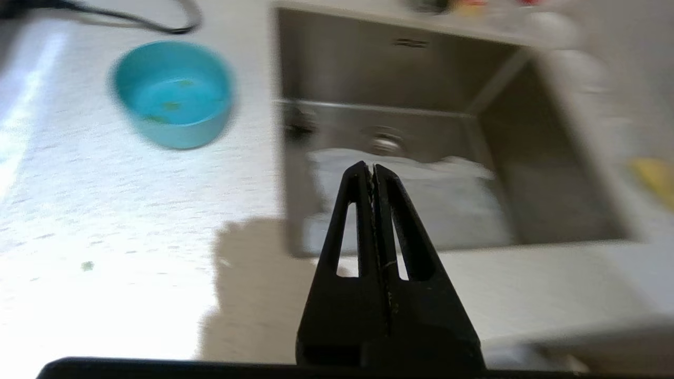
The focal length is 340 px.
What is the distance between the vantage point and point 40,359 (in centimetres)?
25.9

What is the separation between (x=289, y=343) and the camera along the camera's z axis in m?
0.318

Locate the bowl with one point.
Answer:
[174, 93]

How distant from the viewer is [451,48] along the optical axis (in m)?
0.622

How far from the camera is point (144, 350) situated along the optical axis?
0.916 feet
